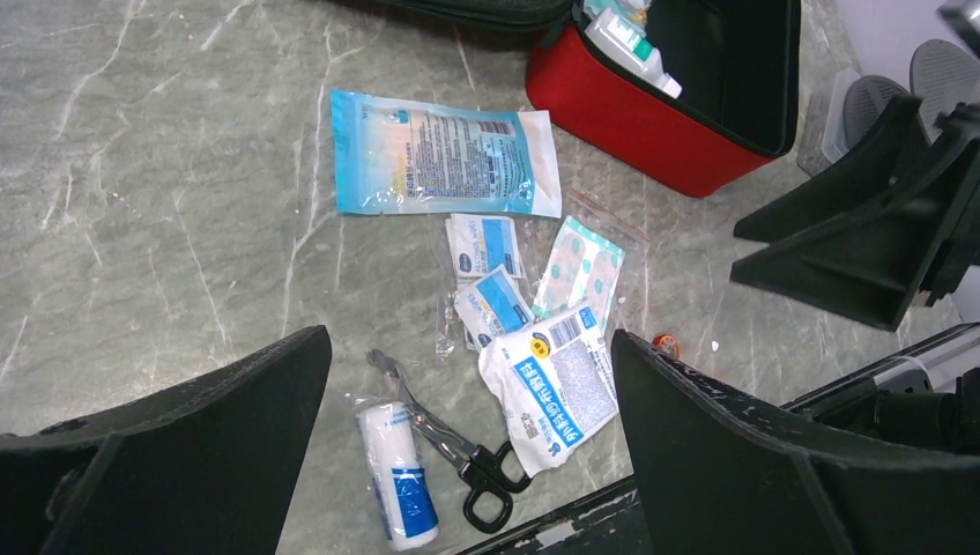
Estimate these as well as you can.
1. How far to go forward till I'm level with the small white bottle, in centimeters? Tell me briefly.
The small white bottle is 34.9 centimetres ahead.
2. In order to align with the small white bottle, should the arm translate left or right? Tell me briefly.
Going by the photo, right.
